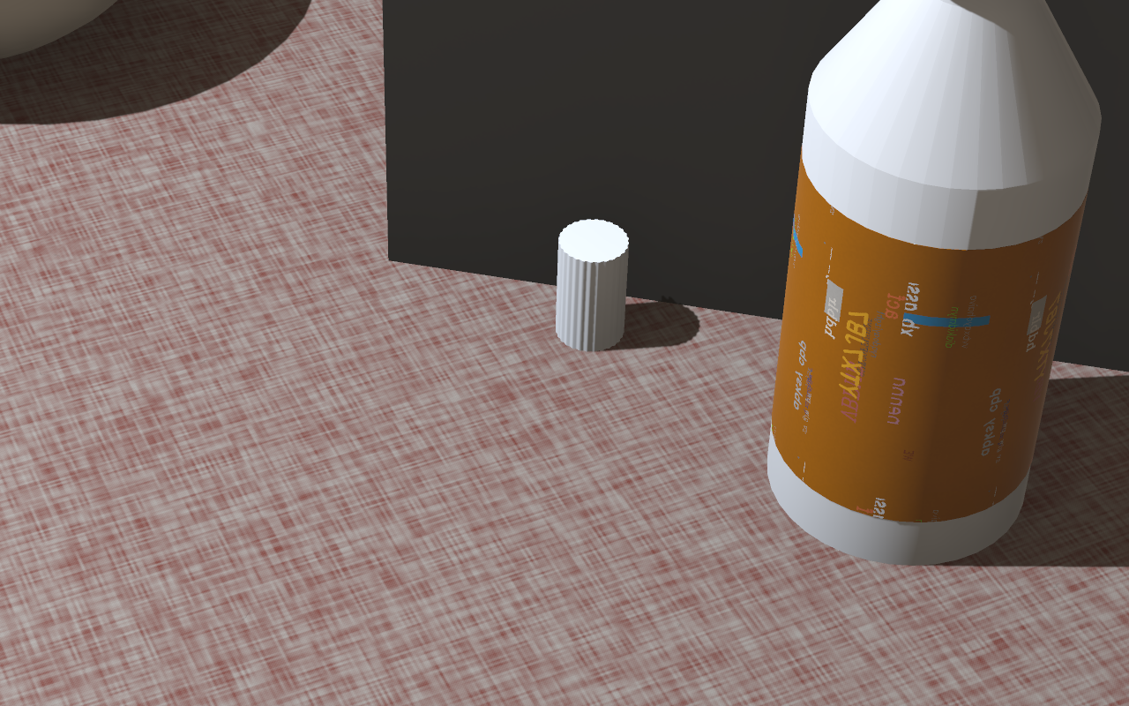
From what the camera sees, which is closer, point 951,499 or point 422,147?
point 951,499

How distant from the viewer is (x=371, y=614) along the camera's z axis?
1.947ft

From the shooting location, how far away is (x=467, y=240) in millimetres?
687

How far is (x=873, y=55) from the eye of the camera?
21.39 inches

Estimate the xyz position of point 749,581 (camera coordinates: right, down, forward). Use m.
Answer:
(0.045, 0.056, 0.606)

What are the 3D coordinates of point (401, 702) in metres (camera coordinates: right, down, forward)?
(-0.038, 0.081, 0.573)

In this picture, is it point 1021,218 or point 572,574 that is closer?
point 1021,218

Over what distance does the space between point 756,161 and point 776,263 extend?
0.111 feet

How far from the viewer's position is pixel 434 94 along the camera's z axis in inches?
25.88

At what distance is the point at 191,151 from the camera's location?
735 millimetres

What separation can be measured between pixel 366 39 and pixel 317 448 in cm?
19.1

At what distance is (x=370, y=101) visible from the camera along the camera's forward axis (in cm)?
75.7

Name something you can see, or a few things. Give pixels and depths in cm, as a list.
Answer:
- cap (591, 284): 65.5 cm

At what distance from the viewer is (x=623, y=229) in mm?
661

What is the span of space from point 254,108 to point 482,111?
0.119m

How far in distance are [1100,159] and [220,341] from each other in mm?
238

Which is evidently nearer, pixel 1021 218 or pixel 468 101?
pixel 1021 218

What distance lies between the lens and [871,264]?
55.6 centimetres
